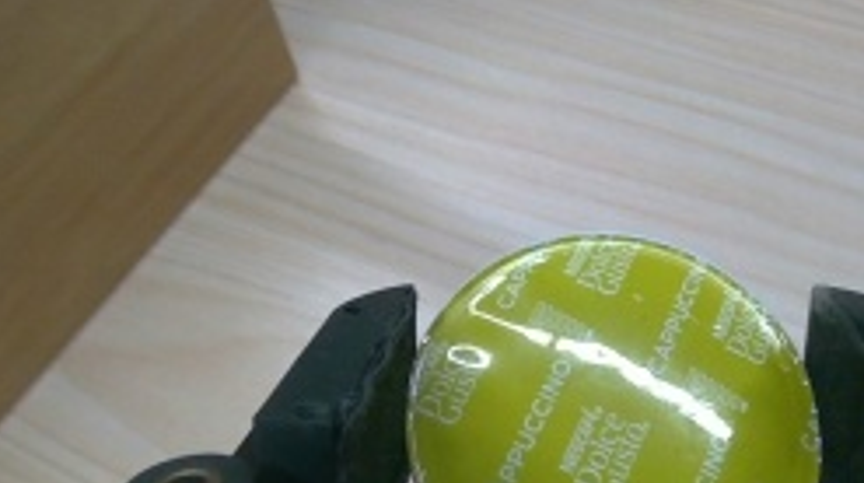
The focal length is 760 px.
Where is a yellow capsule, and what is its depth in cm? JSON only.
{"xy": [613, 425], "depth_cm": 8.2}
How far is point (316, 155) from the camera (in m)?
0.204
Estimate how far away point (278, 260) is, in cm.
18.6
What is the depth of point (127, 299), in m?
0.181
